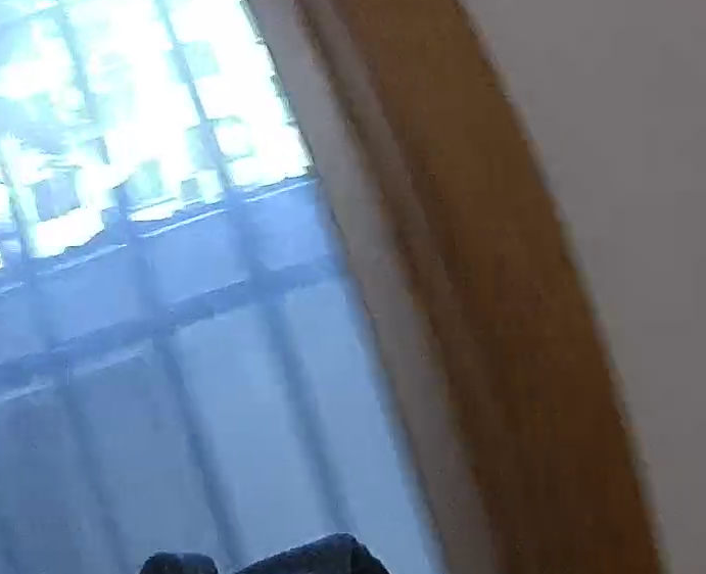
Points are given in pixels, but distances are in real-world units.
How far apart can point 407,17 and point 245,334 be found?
0.298 metres

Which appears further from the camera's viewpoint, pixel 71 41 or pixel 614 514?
pixel 71 41

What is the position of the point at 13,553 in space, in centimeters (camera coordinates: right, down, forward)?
(-29.8, 23.0, 58.9)

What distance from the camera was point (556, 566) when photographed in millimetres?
520

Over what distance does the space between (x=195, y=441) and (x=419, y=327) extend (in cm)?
21.5

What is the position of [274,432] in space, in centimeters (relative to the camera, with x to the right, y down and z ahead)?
(-6.6, 12.3, 63.0)

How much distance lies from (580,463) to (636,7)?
1.393ft

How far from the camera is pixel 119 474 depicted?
613mm

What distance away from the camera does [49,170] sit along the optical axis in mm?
674

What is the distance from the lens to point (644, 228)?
0.602m

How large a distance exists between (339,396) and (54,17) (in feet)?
1.593

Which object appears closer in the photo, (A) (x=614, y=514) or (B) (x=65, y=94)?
(A) (x=614, y=514)

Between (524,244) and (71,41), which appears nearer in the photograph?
(524,244)

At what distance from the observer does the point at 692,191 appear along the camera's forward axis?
613 mm

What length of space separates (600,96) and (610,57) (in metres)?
0.045

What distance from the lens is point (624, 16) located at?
2.117 feet

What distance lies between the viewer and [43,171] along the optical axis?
0.673m

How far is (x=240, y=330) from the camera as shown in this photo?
0.649 m

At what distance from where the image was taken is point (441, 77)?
0.524 m

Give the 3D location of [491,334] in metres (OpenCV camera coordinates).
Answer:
(0.096, 0.030, 0.515)

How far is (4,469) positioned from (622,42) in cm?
67.8
